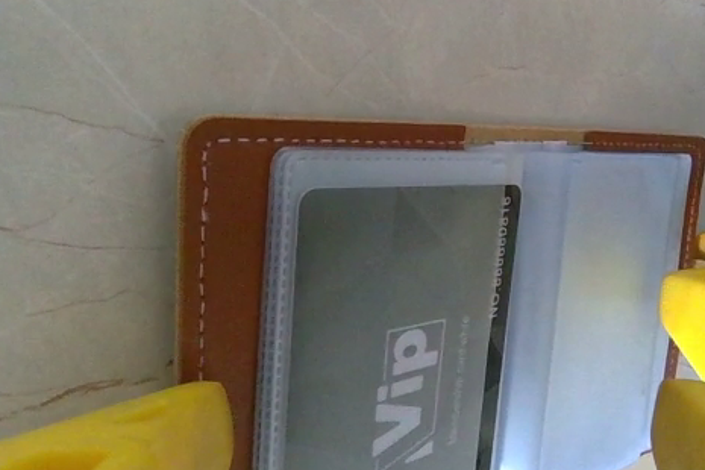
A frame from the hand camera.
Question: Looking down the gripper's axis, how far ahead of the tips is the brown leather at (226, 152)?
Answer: Around 2.0 cm forward.

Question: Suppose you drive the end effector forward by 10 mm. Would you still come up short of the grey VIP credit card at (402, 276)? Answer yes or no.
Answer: Yes

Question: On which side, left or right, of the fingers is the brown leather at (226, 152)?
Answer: My answer: left.

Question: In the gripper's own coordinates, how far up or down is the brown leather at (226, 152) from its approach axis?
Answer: You'd move 3.6 cm up.

